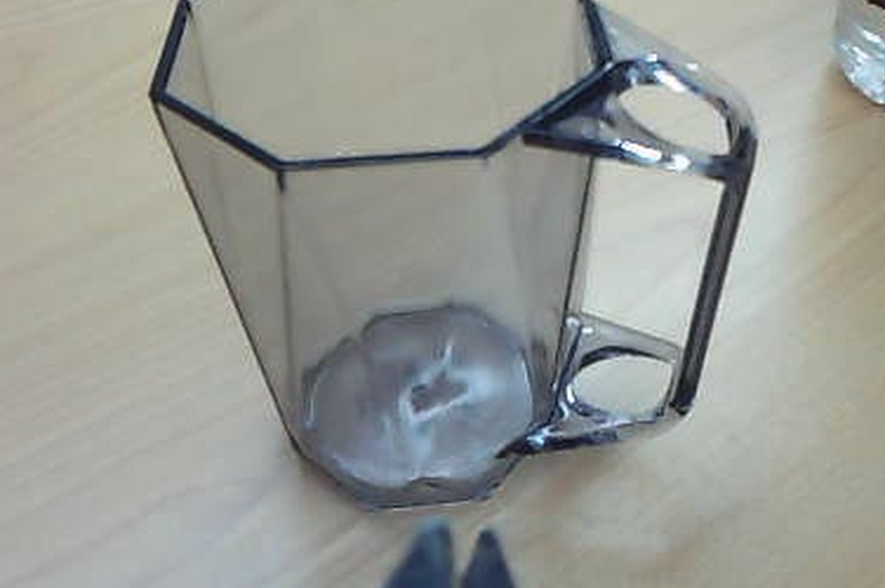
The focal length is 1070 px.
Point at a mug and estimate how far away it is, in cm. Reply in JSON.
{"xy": [389, 109], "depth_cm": 23.8}
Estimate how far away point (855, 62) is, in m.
0.349
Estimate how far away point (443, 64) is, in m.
0.234
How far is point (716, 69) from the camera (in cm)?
36.9
